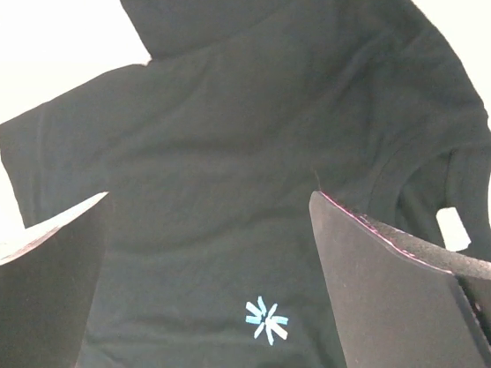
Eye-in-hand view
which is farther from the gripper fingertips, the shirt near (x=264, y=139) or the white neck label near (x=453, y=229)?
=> white neck label
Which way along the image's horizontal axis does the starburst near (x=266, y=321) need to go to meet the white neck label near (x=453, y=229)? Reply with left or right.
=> right
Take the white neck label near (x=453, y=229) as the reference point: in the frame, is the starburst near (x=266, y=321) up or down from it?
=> down
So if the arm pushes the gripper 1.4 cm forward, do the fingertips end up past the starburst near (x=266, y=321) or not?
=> No
